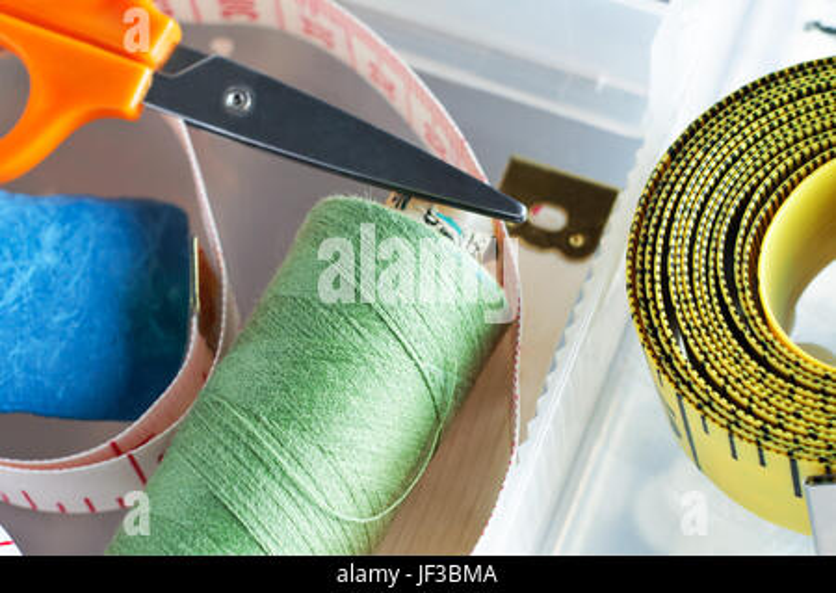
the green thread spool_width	3cm
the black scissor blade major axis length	5cm
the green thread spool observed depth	22cm
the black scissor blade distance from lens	23cm
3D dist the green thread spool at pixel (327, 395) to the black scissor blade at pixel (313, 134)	4cm
